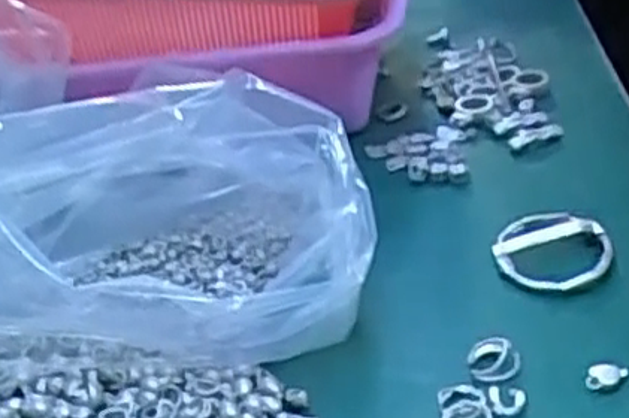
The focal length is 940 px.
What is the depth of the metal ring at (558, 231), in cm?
49.5
